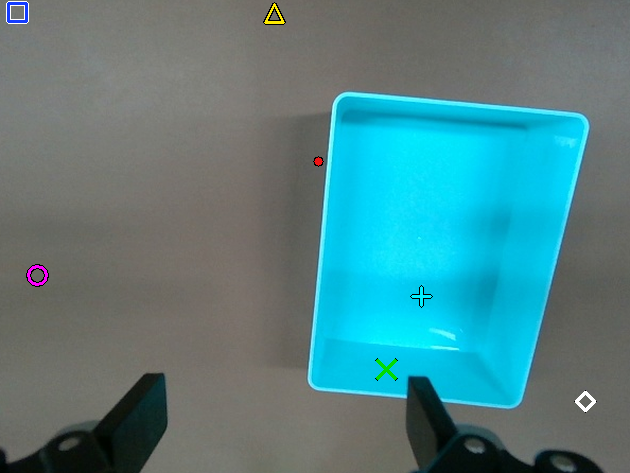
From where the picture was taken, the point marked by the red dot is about 0.44 m away.
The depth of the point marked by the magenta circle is 0.49 m.
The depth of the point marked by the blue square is 0.42 m.
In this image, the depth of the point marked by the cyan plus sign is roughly 0.49 m.
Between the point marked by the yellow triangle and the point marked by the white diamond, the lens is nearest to the point marked by the yellow triangle.
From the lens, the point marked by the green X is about 0.46 m away.
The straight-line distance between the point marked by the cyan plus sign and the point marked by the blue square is 0.53 m.
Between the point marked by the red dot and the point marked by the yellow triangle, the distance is 0.15 m.
